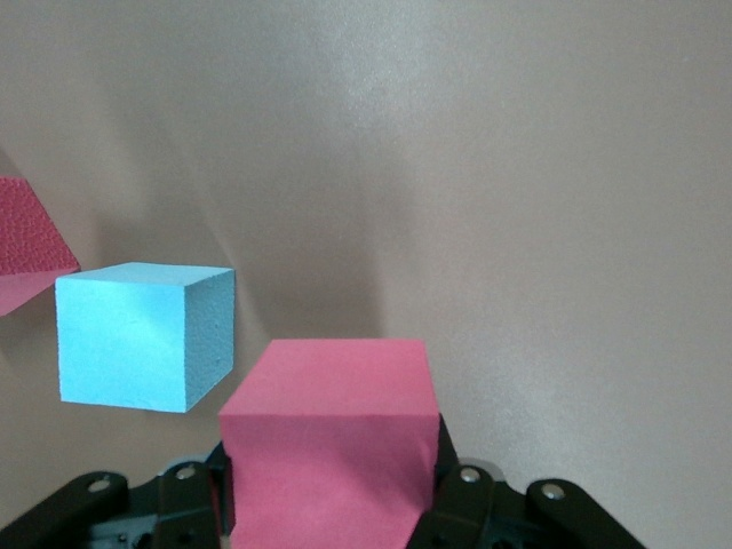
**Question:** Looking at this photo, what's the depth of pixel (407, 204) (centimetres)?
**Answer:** Maybe 23.9 centimetres.

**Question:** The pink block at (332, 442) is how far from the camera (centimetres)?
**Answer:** Roughly 12.2 centimetres from the viewpoint.

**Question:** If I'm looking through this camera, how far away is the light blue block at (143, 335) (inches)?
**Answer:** Close to 7.8 inches.

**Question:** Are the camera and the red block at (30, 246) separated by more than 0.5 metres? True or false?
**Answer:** False.

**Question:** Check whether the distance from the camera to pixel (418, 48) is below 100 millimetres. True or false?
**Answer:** False.

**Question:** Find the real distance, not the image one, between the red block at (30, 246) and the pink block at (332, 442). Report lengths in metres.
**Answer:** About 0.211 metres apart.

